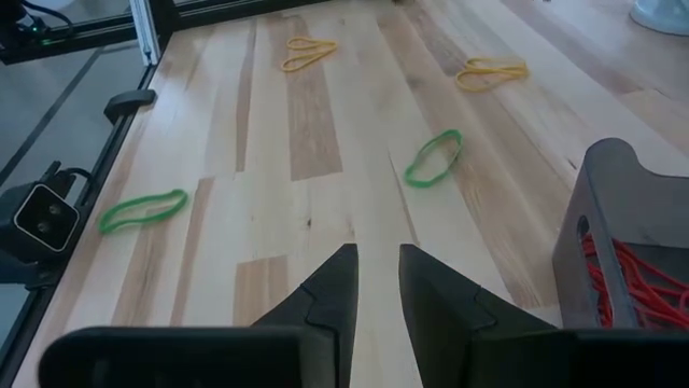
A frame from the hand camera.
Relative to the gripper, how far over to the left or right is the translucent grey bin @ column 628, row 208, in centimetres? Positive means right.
15.9
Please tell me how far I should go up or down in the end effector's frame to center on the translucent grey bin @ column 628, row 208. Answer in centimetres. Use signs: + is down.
2.4
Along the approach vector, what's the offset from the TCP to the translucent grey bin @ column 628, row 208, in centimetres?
9.8
